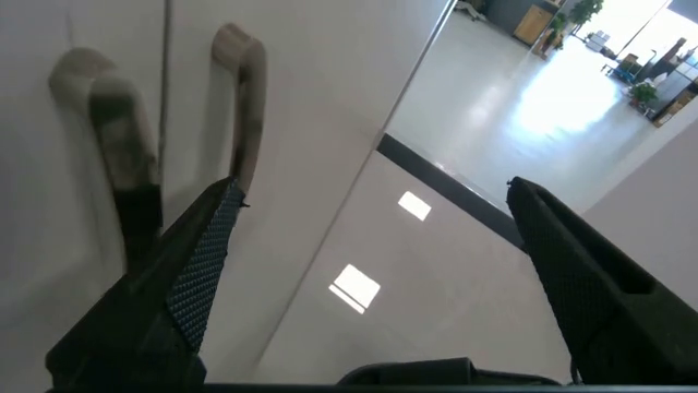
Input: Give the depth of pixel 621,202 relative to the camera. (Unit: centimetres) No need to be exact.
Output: Its depth is about 118 cm.
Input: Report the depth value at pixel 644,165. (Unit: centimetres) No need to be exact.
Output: About 111 cm.
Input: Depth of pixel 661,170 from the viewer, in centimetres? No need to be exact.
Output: Close to 109 cm.
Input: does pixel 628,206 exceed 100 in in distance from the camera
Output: no
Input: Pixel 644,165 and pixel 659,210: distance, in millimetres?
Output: They're about 156 mm apart.
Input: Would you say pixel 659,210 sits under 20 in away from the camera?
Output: no
